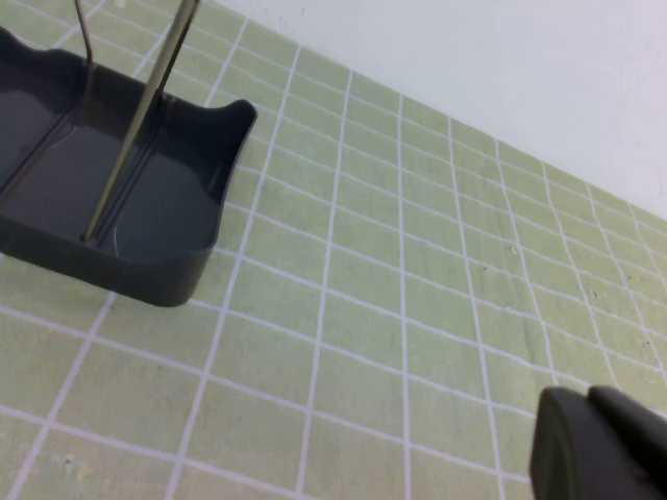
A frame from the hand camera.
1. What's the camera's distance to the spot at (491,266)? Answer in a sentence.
The spot at (491,266) sits 421 millimetres from the camera.
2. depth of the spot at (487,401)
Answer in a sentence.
The distance between the camera and the spot at (487,401) comes out to 333 millimetres.
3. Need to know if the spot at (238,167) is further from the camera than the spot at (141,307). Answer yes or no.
Yes
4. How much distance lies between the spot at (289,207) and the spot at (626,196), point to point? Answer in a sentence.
The estimated distance from the spot at (626,196) to the spot at (289,207) is 363 millimetres.
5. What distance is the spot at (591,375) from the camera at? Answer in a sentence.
The spot at (591,375) has a depth from the camera of 386 millimetres.
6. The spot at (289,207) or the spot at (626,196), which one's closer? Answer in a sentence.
For the spot at (626,196) versus the spot at (289,207), closer to the camera is the spot at (289,207).
